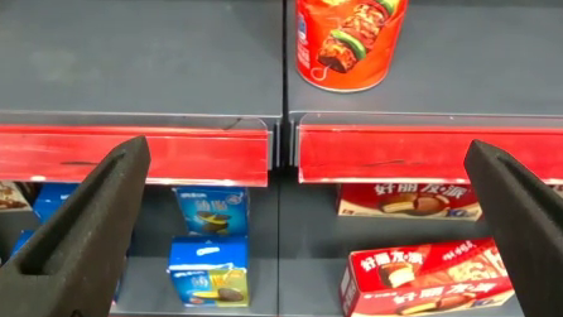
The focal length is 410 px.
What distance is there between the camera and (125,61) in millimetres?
298

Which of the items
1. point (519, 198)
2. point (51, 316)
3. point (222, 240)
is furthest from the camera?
point (222, 240)

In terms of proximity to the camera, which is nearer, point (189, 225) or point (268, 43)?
point (268, 43)

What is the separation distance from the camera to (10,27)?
324 mm

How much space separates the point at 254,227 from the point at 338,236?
134 mm

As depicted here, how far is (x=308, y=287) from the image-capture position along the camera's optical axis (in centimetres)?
59.2

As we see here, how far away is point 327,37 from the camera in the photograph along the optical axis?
9.95 inches

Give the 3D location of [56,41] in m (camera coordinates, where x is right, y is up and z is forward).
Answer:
(-0.172, 0.090, 0.313)

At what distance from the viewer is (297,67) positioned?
0.950ft

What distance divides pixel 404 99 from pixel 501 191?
0.18 m

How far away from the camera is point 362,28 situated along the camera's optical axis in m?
0.25

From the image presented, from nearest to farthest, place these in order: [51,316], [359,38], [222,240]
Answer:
[51,316] < [359,38] < [222,240]

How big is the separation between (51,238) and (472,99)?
0.881 ft

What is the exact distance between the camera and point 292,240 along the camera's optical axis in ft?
2.09

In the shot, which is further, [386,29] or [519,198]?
[386,29]

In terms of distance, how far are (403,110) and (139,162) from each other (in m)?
0.20

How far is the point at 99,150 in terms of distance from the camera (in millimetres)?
268

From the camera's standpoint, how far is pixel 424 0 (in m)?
0.35

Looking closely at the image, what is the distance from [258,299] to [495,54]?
0.43 m

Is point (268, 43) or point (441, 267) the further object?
point (441, 267)

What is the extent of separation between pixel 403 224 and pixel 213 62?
463 mm

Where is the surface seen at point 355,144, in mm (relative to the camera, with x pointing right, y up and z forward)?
(49, 9, 269)

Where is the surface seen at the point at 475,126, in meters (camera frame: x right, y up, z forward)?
(0.126, 0.020, 0.266)
